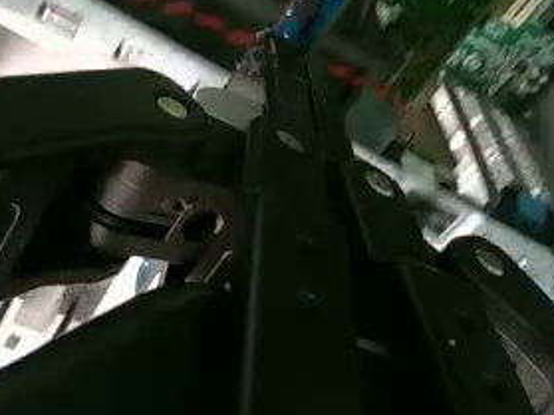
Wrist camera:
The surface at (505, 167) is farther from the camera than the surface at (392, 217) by twenty centimetres.
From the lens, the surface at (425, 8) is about thirty-three centimetres away.
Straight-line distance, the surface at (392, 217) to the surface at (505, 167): twenty-two centimetres.
